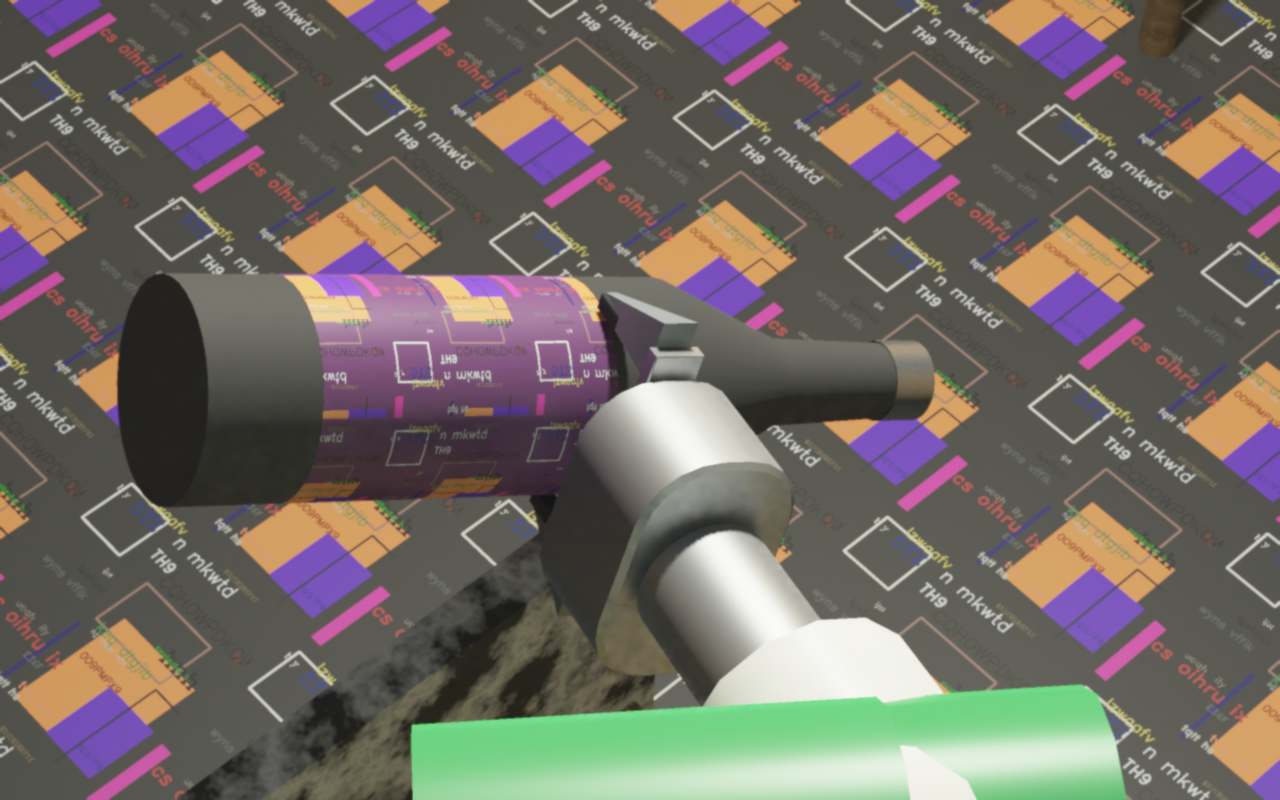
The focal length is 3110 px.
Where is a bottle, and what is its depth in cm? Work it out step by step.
Location: (434, 382)
Edges: (525, 276), (525, 494)
Apparent size = 494 - 276 = 218 px
Actual size ≈ 7.4 cm
Depth = focal length × actual size / apparent size = 3110 × 7.4 / 218 = 105.6 cm
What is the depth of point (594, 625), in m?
1.01
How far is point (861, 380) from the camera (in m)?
1.13
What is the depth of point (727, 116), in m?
2.30
